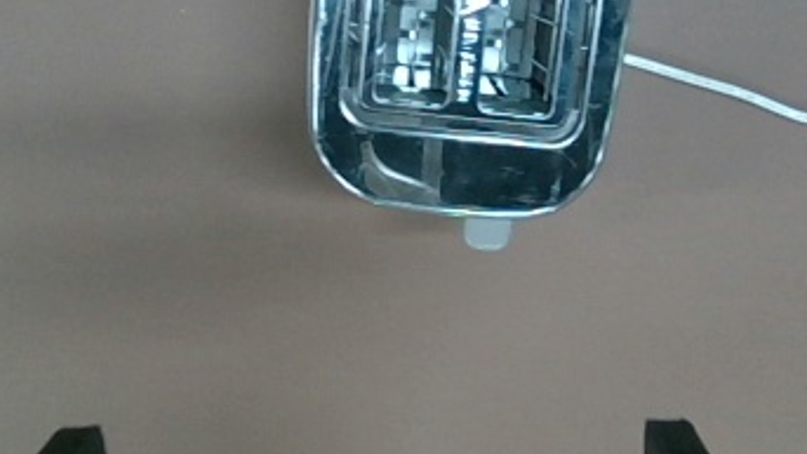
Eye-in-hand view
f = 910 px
Prompt: With 20 cm more along my pointing direction, would I still be short of the toaster? Reply YES or NO.
Response: YES

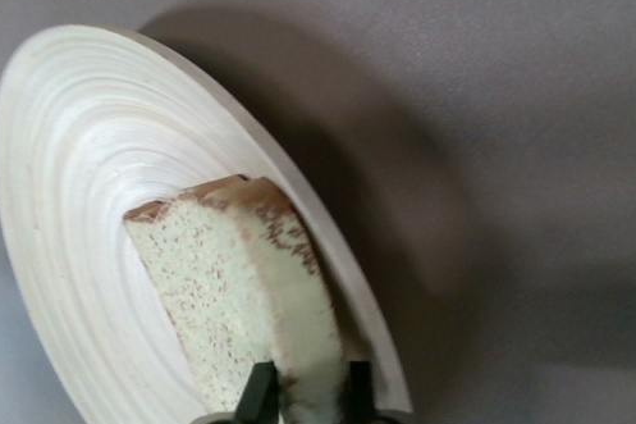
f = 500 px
Prompt: With 29 cm more along my pointing direction, would I still be short of the plate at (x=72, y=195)? Reply YES or NO.
Response: NO

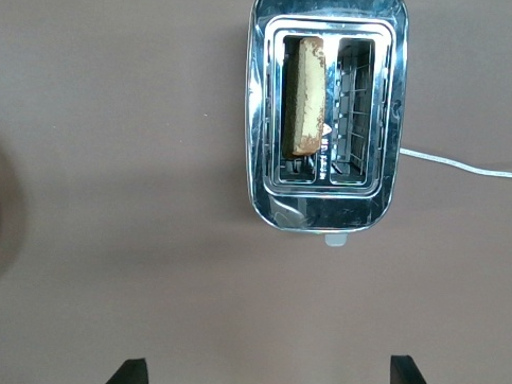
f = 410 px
Prompt: With 60 cm more along my pointing direction, would I still be short of the toaster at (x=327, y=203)? Reply YES or NO.
Response: NO

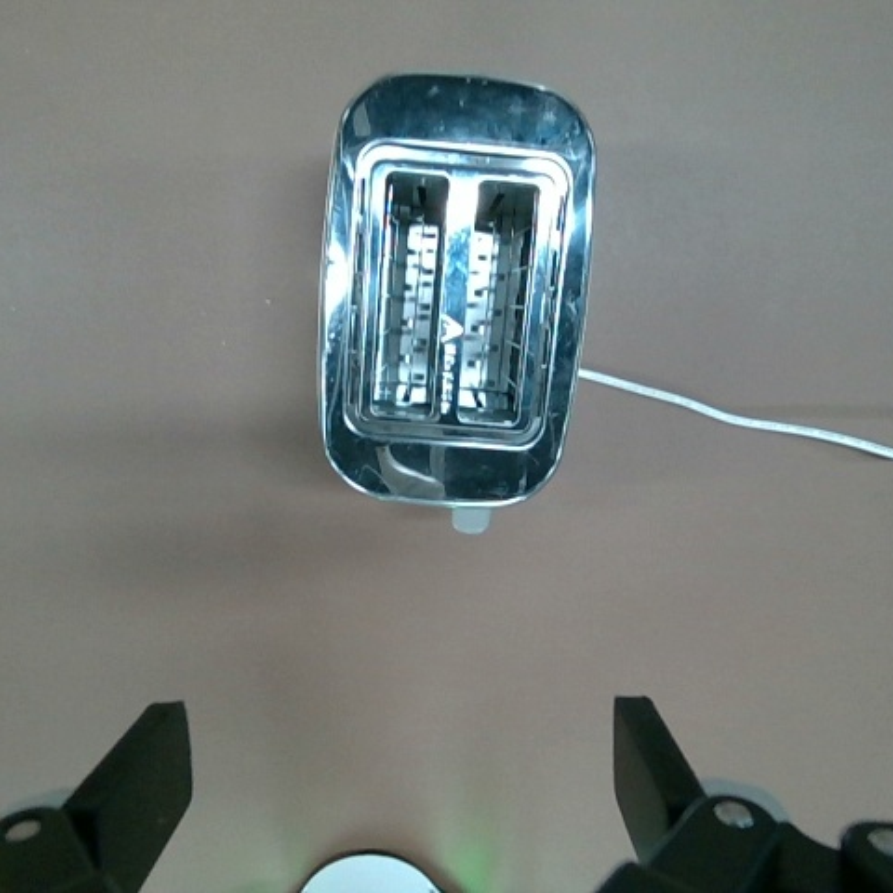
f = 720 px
Prompt: With 10 cm more along my pointing direction, would I still be short of the toaster at (x=453, y=287)? Reply YES or NO.
Response: YES

